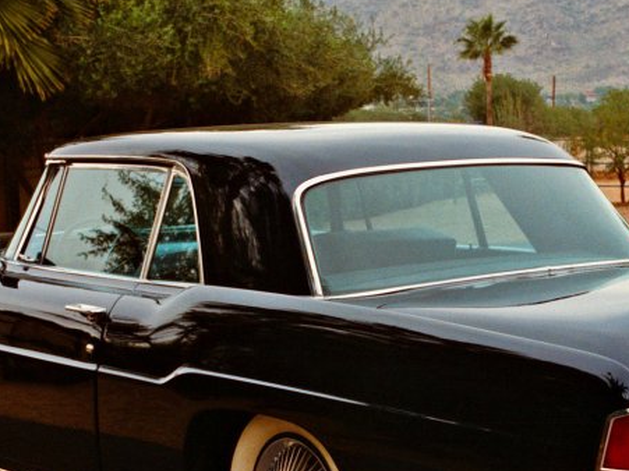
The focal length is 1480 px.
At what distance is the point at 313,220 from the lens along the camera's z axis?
14.6ft

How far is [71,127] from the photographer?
25.5 metres

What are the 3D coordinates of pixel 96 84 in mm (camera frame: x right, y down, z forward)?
(-3308, -2304, 23079)

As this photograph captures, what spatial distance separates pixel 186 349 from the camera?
4.36 metres

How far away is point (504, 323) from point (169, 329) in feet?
3.76

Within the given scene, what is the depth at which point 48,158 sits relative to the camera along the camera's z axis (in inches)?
227

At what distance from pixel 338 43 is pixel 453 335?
24.3 meters

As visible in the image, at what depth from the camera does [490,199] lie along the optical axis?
190 inches

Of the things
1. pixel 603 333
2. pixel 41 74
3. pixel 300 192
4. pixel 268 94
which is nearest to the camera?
pixel 603 333

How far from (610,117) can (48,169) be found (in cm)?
3836

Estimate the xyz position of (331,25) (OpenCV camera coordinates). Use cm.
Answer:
(32, -390, 2781)

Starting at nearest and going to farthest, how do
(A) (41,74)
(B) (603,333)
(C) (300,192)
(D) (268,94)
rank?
(B) (603,333)
(C) (300,192)
(A) (41,74)
(D) (268,94)

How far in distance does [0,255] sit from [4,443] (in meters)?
0.84

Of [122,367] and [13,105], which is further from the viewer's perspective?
[13,105]

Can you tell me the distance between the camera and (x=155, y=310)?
4568mm

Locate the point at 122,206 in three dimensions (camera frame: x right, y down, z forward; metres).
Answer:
(-0.65, -0.10, 5.08)

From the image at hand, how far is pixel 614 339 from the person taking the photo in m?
3.65

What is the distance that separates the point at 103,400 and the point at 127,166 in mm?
882

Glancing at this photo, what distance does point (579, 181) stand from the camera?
512cm

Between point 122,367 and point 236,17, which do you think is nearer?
point 122,367

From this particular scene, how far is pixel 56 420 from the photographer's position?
4900mm

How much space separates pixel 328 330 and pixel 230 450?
2.25ft

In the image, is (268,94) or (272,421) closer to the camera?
(272,421)
